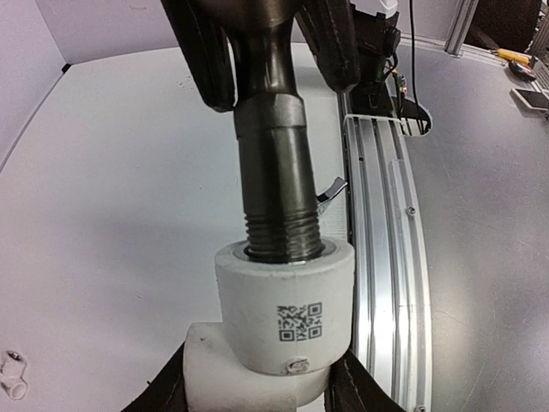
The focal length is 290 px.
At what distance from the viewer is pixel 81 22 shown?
22.19 inches

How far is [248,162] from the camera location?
0.070m

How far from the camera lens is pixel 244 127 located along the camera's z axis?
0.227 feet

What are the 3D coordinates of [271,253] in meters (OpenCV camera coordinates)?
(0.001, 0.012, 0.068)

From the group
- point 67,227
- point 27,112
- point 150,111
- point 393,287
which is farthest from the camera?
point 27,112

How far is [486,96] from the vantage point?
471 millimetres

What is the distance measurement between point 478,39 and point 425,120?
2.044 feet

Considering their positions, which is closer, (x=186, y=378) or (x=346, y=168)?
(x=186, y=378)

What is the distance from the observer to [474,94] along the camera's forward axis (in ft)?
1.552

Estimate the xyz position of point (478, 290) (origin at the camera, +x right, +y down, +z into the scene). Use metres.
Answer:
(0.265, 0.112, 0.289)

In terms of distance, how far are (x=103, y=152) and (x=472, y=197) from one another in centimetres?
59.9

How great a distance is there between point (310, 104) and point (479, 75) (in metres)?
0.438

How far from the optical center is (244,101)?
68 millimetres

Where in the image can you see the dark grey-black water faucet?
[273,164]

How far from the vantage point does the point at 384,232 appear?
0.340m

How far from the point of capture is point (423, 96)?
467 millimetres

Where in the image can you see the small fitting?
(13, 373)

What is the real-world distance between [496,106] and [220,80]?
25.36 inches

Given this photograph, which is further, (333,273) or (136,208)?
(136,208)

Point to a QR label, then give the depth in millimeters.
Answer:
[283,318], 60 millimeters
